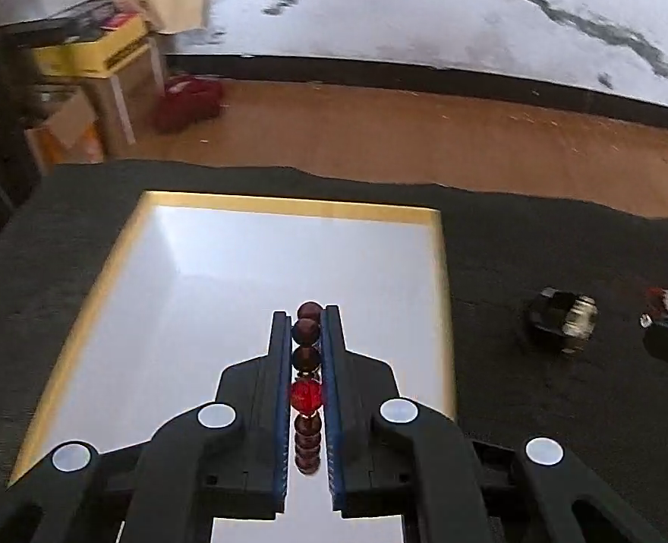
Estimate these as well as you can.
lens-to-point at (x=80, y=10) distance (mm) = 1005
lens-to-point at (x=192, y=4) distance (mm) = 1325
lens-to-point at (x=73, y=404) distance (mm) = 278
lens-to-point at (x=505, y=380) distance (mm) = 386
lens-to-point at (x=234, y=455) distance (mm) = 78
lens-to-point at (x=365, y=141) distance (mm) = 1394
